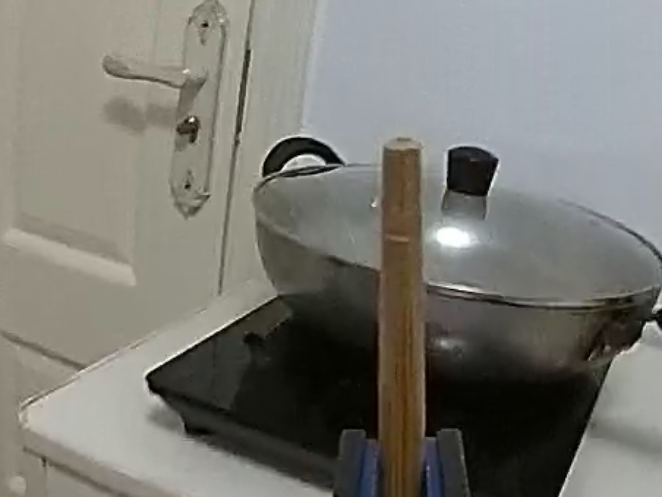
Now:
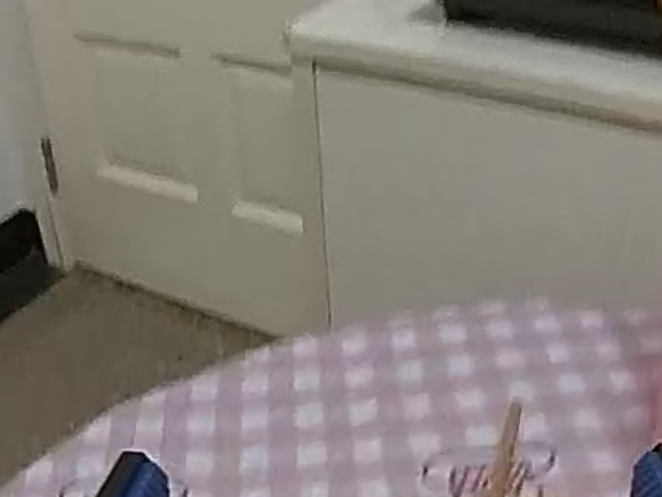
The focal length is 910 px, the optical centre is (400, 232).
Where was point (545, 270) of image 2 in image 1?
out of view
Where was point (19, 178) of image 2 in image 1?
out of view
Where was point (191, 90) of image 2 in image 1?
out of view
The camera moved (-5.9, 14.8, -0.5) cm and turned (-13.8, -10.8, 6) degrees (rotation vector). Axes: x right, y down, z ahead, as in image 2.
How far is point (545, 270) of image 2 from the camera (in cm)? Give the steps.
Same point in image 1: out of view, so can't triangulate
Depth: about 62.4 cm
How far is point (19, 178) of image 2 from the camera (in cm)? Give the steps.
Same point in image 1: out of view, so can't triangulate
Depth: about 172.4 cm
